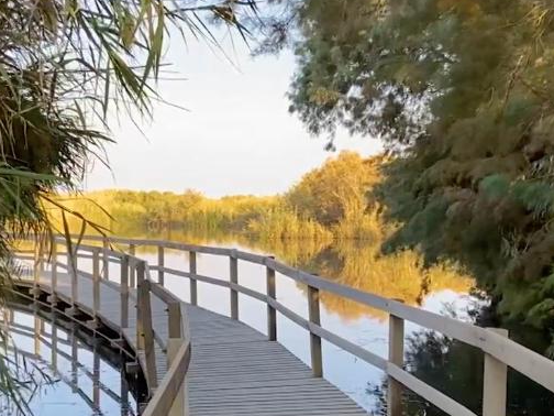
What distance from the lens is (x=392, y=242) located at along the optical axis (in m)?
11.2

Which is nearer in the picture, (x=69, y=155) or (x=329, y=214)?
(x=69, y=155)

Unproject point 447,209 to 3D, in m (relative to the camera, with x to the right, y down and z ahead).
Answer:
(2.23, 0.03, 9.49)

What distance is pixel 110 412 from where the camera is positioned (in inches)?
277

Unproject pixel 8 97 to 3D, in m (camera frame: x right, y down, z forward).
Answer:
(-0.91, -0.37, 2.46)

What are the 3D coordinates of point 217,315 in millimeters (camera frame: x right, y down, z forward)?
(-720, 1287, 8642)

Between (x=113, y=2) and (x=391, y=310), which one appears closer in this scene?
(x=113, y=2)

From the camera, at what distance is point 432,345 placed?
10564 mm

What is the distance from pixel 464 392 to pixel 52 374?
4.35 meters

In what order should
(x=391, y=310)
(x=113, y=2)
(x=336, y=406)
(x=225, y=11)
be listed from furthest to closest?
(x=336, y=406)
(x=391, y=310)
(x=225, y=11)
(x=113, y=2)

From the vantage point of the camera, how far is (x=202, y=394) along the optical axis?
5.12 m

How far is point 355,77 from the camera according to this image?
10707 mm

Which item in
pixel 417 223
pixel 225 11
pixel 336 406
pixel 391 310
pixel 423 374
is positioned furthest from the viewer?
pixel 417 223

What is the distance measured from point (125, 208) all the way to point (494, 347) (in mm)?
24755

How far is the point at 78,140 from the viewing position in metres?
2.89

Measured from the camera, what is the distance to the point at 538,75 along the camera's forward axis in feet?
15.0

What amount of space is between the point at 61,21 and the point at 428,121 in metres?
8.29

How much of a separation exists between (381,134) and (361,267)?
8.57m

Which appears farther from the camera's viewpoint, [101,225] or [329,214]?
[329,214]

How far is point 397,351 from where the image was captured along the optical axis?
4.04m

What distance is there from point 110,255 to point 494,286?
565cm

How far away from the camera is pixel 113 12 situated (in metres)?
2.19

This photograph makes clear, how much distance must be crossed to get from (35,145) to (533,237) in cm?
718
